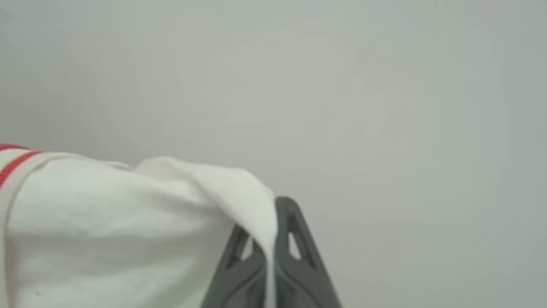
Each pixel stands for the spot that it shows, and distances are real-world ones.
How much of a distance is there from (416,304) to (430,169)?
18.2cm

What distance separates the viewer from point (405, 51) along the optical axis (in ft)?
1.40

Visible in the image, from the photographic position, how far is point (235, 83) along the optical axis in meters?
0.46

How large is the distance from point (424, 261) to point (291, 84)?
269 mm

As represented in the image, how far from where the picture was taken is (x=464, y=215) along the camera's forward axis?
0.46 m

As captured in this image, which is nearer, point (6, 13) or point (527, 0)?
point (527, 0)

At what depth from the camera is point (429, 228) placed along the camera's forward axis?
46.5cm

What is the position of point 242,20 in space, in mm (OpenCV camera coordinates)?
(-34, -147, 445)

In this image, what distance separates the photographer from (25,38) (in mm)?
494

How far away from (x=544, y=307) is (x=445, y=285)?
121 mm

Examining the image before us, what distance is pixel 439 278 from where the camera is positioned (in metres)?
0.48

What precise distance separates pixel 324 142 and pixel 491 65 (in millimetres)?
190

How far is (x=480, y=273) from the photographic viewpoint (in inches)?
18.42

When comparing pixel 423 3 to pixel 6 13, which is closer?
pixel 423 3

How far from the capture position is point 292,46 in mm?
443

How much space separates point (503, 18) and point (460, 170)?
0.16m

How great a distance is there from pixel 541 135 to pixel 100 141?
52.1 cm

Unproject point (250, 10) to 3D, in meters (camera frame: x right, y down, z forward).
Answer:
(-0.025, -0.156, 0.442)

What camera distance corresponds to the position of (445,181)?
449 millimetres

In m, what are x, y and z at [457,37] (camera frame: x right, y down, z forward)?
(0.190, -0.120, 0.414)
